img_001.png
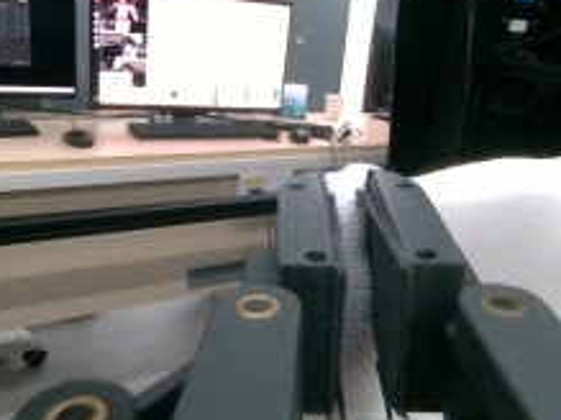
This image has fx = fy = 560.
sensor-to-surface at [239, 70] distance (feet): 5.7
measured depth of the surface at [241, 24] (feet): 5.5
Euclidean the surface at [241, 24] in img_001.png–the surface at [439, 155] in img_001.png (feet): 2.4
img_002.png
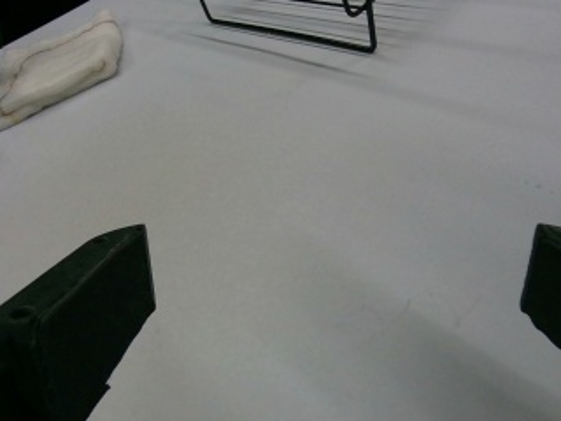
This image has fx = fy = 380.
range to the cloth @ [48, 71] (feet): 1.2
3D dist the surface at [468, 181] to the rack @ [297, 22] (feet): 0.8
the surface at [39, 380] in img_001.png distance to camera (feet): 5.4
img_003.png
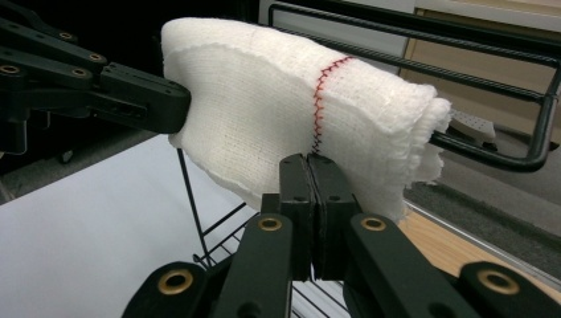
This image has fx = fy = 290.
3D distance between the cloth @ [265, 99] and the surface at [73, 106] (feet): 0.3
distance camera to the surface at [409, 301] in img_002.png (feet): 0.5
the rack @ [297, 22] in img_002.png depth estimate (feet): 1.1
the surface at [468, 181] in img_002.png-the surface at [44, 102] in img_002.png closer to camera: surface at [468, 181] in img_002.png
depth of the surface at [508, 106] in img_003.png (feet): 3.6
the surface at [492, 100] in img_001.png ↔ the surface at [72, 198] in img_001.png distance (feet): 3.5
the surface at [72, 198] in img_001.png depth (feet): 4.1
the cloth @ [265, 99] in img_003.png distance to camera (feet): 0.4
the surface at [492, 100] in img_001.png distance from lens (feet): 4.6
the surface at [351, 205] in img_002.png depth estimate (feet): 0.6
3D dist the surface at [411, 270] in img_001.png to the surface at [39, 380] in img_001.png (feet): 5.9
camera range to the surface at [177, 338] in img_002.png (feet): 0.5
